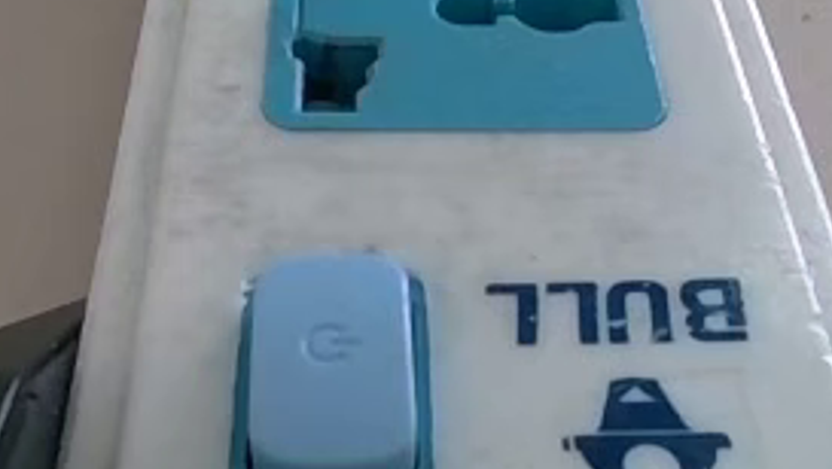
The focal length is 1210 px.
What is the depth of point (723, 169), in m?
0.09
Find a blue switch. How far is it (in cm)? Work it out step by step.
Position in the image: (333, 412)
Endpoints: (239, 385), (425, 385)
Size in the image = 425 - 239 = 186 px
Physical size ≈ 1.2 cm
Distance = focal length · physical size / size in the image = 1210 · 1.2 / 186 = 7.8 cm
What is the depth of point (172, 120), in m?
0.10
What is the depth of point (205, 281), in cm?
8.5
